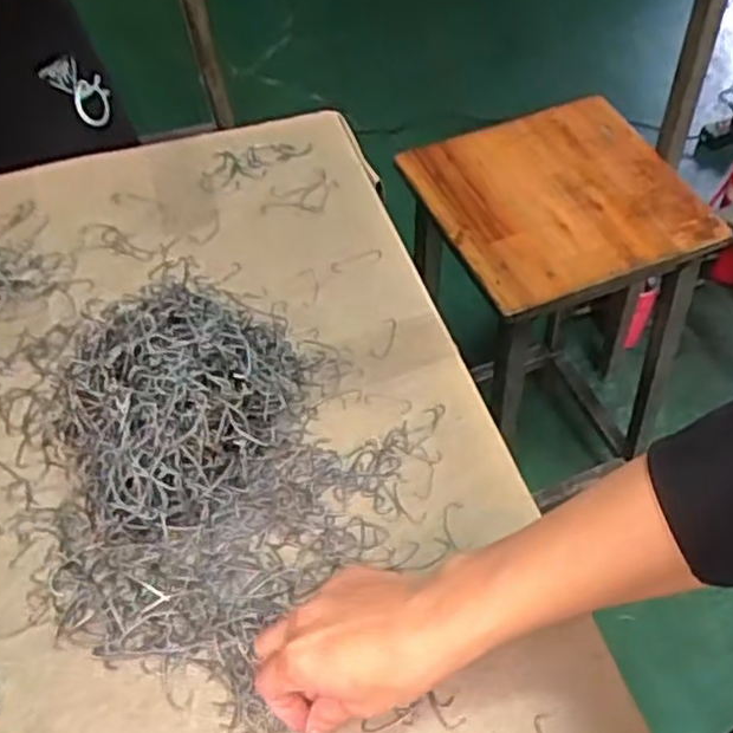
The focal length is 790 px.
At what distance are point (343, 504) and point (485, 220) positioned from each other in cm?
51.7

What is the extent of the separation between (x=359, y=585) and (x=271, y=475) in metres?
0.146

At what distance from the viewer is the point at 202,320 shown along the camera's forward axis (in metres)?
0.510

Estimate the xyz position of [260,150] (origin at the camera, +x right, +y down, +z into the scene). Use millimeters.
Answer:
(-89, -188, 743)

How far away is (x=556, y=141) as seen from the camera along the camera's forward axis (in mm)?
1034

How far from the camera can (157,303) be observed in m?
0.515

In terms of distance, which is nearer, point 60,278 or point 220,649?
point 220,649

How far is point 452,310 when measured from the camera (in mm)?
1469

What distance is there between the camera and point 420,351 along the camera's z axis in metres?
0.599

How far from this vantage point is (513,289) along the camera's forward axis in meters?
0.860

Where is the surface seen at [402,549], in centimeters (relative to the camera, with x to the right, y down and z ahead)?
(2.3, 11.6, 49.4)

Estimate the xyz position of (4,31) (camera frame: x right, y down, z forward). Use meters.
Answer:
(-0.296, -0.276, 0.746)

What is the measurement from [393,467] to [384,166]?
4.744ft

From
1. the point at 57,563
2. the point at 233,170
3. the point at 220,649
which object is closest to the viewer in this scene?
the point at 220,649

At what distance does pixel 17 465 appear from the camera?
55.4 centimetres

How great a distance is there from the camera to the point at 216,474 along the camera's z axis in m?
0.506

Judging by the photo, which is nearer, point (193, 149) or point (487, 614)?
point (487, 614)

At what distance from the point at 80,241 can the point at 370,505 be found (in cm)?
34.5

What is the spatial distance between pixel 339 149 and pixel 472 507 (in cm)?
37.9

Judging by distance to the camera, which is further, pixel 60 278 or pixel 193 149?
pixel 193 149

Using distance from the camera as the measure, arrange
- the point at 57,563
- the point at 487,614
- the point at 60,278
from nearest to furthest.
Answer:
the point at 487,614 → the point at 57,563 → the point at 60,278

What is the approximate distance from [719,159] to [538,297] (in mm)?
1646

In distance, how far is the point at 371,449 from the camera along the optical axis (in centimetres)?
53.6
